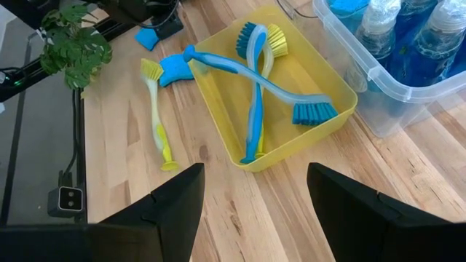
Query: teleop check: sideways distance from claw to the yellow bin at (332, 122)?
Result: right: 4.5 in
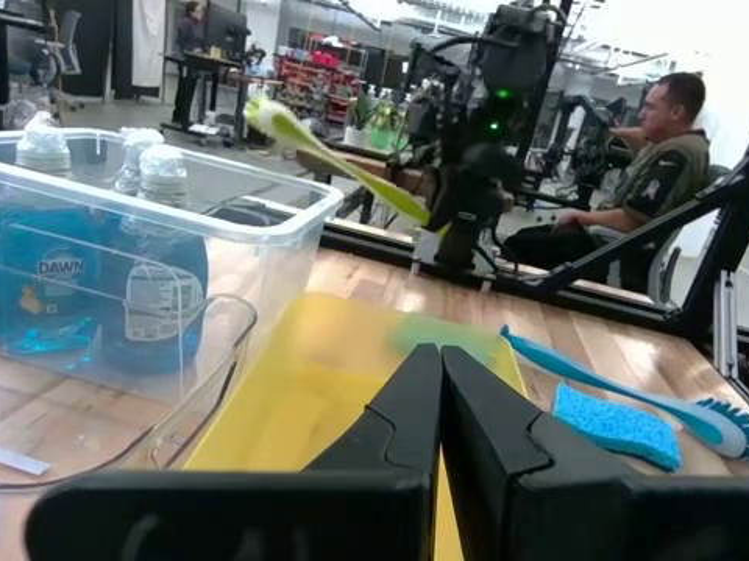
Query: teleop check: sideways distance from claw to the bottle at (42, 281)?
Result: left: 10.3 in
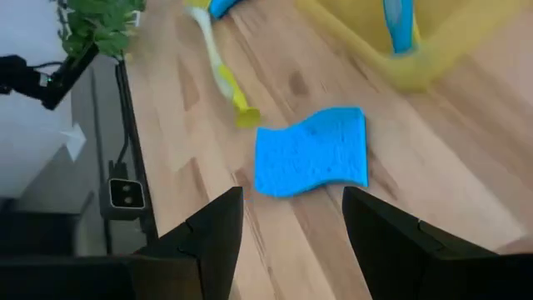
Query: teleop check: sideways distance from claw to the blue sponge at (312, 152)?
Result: right: 1.0 in
